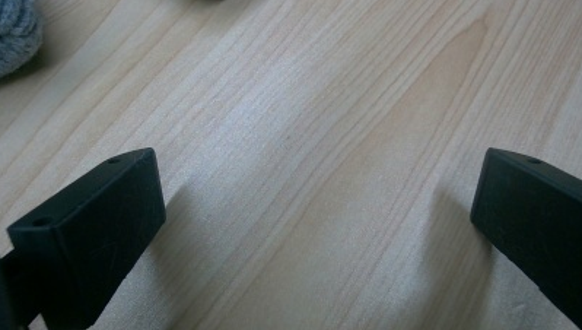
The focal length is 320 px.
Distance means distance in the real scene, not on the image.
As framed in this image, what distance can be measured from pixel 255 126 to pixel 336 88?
0.105ft

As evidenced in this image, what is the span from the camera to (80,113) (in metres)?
0.11

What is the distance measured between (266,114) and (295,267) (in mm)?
51

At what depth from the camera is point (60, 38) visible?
0.404ft

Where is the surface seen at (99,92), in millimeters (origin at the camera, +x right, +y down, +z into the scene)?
(-68, -26, 113)

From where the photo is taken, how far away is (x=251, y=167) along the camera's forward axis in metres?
0.10

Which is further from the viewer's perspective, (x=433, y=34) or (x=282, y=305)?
(x=433, y=34)

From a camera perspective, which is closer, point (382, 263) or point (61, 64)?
point (382, 263)

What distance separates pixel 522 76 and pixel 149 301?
0.15 m

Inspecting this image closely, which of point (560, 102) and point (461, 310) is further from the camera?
point (560, 102)

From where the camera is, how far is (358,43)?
0.12 meters

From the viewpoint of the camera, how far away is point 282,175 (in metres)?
0.10

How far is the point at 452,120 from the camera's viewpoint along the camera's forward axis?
0.11 meters

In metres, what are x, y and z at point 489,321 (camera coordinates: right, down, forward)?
(0.054, 0.042, 0.084)

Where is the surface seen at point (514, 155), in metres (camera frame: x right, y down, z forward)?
(0.054, -0.002, 0.075)

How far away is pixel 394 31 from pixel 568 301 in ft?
0.34

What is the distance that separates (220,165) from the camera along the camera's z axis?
0.10 m

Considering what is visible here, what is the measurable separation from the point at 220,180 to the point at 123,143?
0.04 m

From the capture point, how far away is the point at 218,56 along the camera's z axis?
0.391ft

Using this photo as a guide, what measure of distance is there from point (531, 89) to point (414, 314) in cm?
9.1

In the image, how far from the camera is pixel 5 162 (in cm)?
10.3
